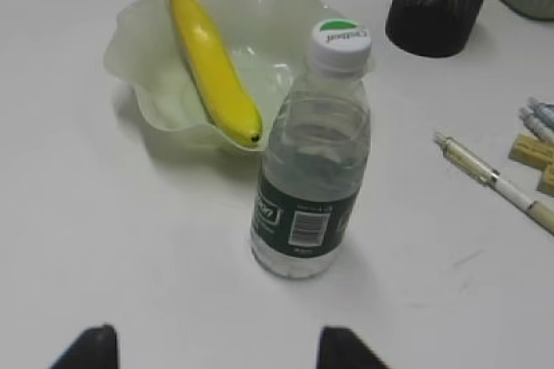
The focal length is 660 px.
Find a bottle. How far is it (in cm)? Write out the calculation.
Pixel: (315, 158)
Opposite edges: (271, 135), (366, 163)
Apparent size = sqrt((366 - 271)**2 + (163 - 135)**2) = 99 px
Physical size ~ 5.5 cm
Distance = focal length * physical size / apparent size = 660 * 5.5 / 99 = 36.7 cm
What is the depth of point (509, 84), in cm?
58.6
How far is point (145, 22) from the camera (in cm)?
55.1
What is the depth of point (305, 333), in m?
0.402
